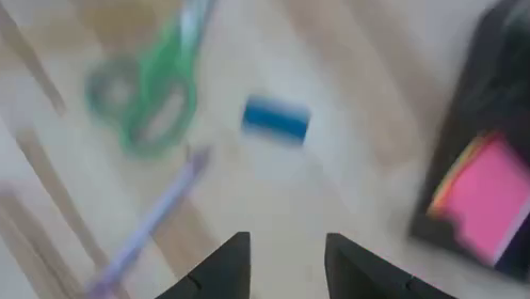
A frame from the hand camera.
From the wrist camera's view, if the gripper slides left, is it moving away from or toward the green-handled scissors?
toward
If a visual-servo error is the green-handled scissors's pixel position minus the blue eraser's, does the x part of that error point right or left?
left
